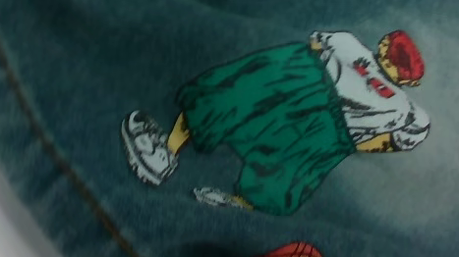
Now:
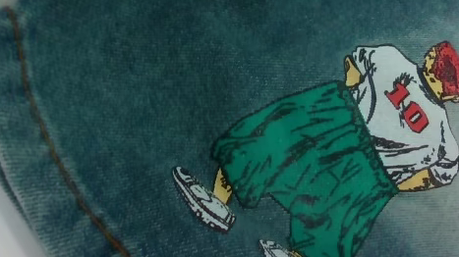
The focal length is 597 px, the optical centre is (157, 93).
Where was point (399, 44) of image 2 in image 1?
[355, 31]
